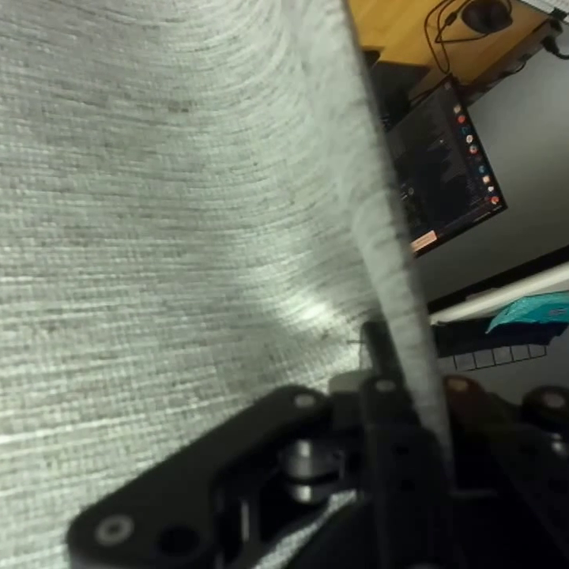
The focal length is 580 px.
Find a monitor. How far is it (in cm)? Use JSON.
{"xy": [446, 166], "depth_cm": 125.4}
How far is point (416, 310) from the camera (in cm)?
13.1
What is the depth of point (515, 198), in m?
1.490
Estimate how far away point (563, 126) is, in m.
1.364
